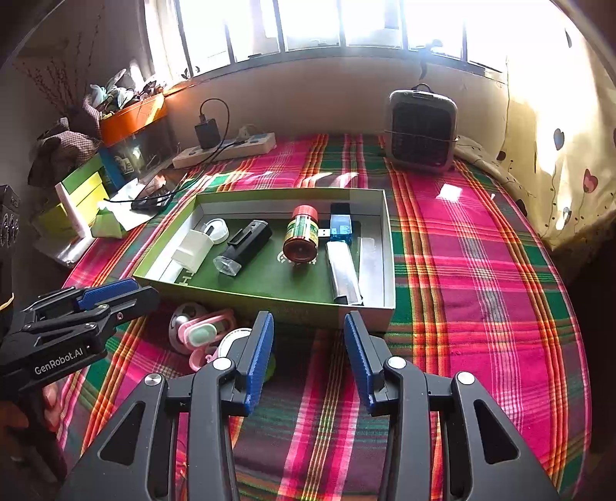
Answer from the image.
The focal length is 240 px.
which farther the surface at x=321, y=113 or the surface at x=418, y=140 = The surface at x=321, y=113
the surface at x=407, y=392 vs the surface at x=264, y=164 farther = The surface at x=264, y=164
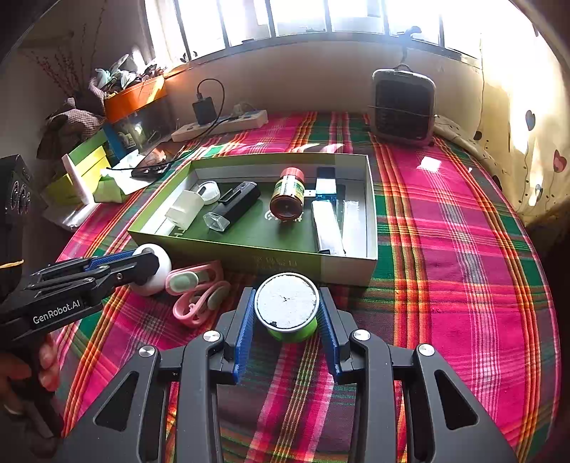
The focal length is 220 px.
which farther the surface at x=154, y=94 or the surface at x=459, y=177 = The surface at x=154, y=94
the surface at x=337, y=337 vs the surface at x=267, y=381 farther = The surface at x=267, y=381
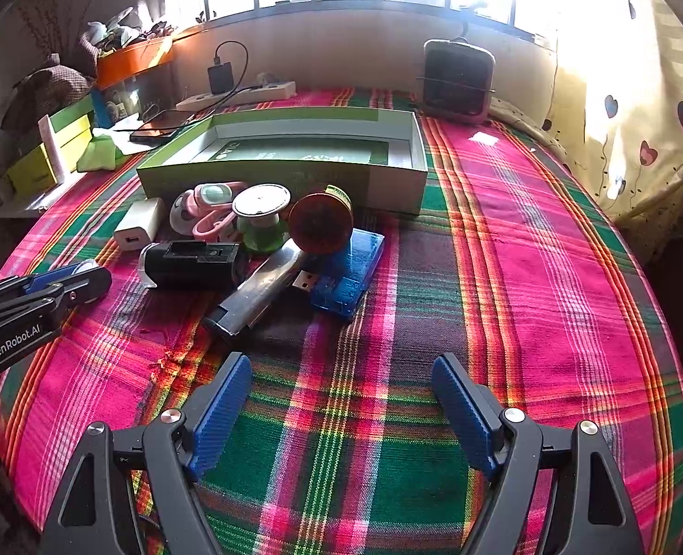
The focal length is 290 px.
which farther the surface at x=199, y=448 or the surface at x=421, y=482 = The surface at x=421, y=482
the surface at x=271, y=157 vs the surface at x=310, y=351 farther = The surface at x=271, y=157
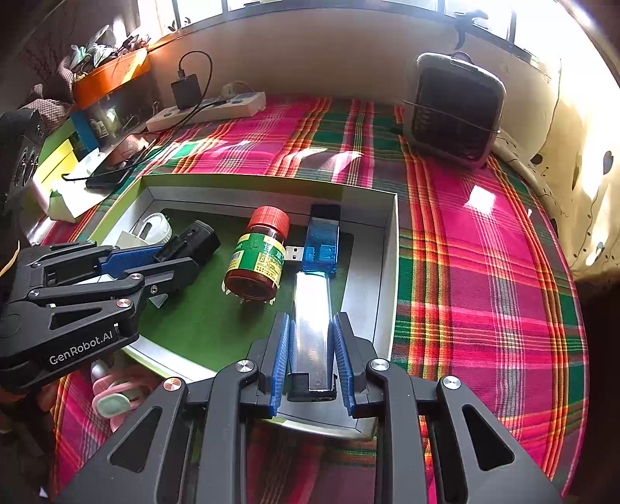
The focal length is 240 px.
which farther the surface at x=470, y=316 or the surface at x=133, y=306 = The surface at x=470, y=316
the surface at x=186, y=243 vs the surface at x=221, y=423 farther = The surface at x=186, y=243
